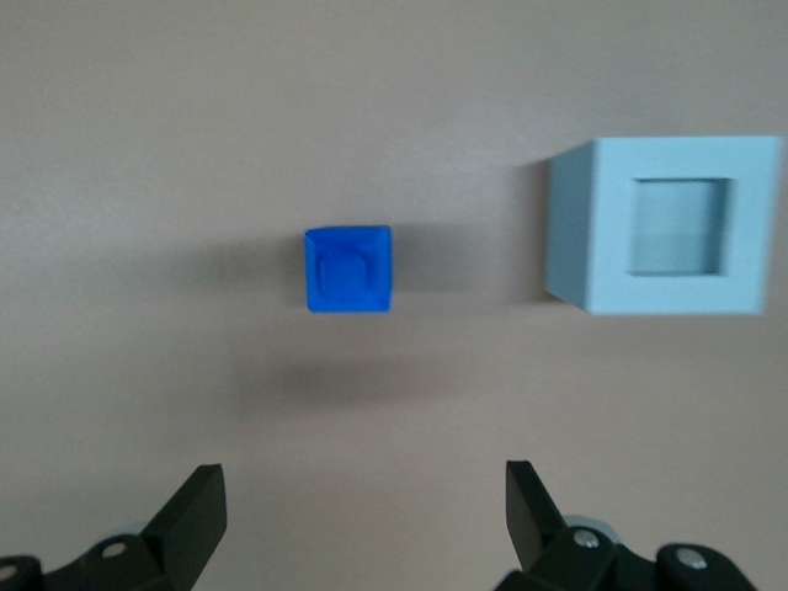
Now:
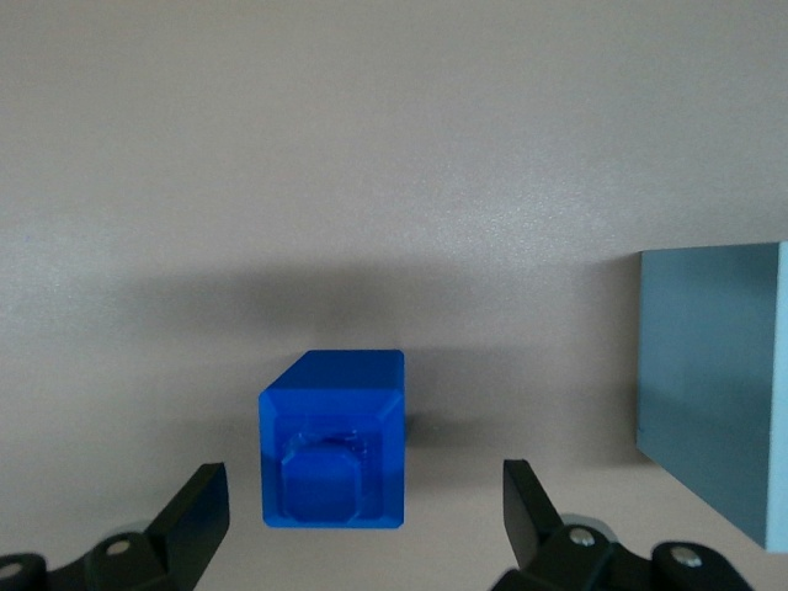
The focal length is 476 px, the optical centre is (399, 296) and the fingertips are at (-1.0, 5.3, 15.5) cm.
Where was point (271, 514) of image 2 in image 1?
[314, 294]
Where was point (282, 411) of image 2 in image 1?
[319, 241]
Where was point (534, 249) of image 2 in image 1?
[479, 156]
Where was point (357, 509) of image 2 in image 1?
[364, 292]
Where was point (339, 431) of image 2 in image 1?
[352, 249]
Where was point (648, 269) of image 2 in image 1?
[552, 168]
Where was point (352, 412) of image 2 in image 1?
[359, 239]
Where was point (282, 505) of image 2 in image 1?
[320, 292]
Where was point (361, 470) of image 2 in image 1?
[366, 269]
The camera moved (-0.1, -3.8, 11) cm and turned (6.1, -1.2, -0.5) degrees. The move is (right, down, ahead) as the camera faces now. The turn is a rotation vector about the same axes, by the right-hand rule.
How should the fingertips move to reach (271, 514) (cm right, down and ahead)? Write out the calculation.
Match in image 1: (314, 294)
Lens distortion: small
Without the rotation = (314, 294) rotated by (-6.1, 1.2, 0.5) degrees = (324, 344)
Disparity in y = 344 - 514 = -170 px
Pixels from centre = 344 - 296 = 48 px
Depth = (focal length * move down - pixels from centre * move ahead) / disparity = (476 * (-3.8) - 48 * 11) / (-170) = (-1808.8 - 528) / (-170) = -2336.8 / (-170) = 13.7 cm
Right of the camera = (x - centre x) * depth / focal length = (271 - 399) * 13.7 / 476 = -3.7 cm
Down from the camera = (y - centre y) * depth / focal length = (514 - 296) * 13.7 / 476 = 6.3 cm
From the fingertips = (right, down, depth) - fingertips = (-3.7, 6.3, 13.7) - (-1.0, 5.3, 15.5) = (-2.7, 1.0, -1.8) cm
If I closed now, would that point be between the fingertips? maybe
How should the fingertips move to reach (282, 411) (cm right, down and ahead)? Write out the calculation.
Match in image 1: (319, 241)
Lens distortion: small
Without the rotation = (319, 241) rotated by (-6.1, 1.2, 0.5) degrees = (330, 291)
Disparity in y = 291 - 411 = -120 px
Pixels from centre = 291 - 296 = -5 px
Depth = (focal length * move down - pixels from centre * move ahead) / disparity = (476 * (-3.8) - (-5) * 11) / (-120) = (-1808.8 - (-55)) / (-120) = -1753.8 / (-120) = 14.6 cm
Right of the camera = (x - centre x) * depth / focal length = (282 - 399) * 14.6 / 476 = -3.6 cm
Down from the camera = (y - centre y) * depth / focal length = (411 - 296) * 14.6 / 476 = 3.5 cm
From the fingertips = (right, down, depth) - fingertips = (-3.6, 3.5, 14.6) - (-1.0, 5.3, 15.5) = (-2.6, -1.8, -0.9) cm
If I closed now, would that point be between the fingertips? no
